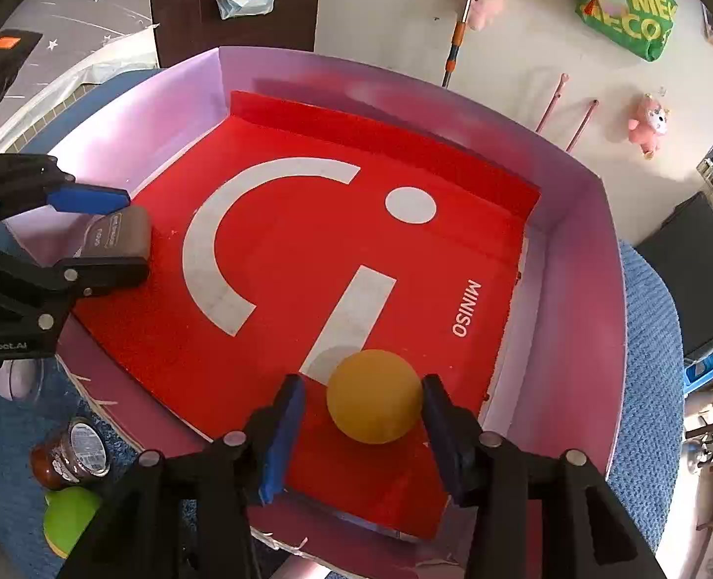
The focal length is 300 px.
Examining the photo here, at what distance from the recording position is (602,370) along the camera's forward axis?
0.268 feet

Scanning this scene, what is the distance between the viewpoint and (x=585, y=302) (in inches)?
4.45

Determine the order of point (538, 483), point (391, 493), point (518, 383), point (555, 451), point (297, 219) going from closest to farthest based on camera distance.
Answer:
point (538, 483) → point (555, 451) → point (391, 493) → point (518, 383) → point (297, 219)

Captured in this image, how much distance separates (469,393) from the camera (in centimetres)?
13.1

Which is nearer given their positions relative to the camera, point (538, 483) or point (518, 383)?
point (538, 483)

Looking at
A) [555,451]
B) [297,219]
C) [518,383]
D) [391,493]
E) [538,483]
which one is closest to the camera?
[538,483]

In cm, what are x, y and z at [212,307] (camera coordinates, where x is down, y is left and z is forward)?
(0.8, 7.2, 13.9)

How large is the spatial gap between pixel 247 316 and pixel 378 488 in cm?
9.9

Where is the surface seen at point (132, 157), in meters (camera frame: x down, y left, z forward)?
(-0.107, 0.176, 0.173)

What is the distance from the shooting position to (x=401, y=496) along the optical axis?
10.5 centimetres

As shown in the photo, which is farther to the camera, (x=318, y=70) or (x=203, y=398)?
(x=318, y=70)

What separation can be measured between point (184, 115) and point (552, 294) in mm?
307

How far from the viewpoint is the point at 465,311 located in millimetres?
151

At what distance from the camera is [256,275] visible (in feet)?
0.50

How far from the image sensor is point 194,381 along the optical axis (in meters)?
0.12

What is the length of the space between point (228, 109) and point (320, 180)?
14.4cm

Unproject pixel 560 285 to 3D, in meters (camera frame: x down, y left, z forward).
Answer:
(-0.004, -0.116, 0.145)

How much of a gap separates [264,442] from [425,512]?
8.0cm

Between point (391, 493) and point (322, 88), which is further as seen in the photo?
point (322, 88)

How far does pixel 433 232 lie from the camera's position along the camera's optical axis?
175 mm

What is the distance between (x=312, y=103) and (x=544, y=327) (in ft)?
0.72

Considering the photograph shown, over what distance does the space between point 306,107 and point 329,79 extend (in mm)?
27

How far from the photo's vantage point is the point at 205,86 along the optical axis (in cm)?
19.7
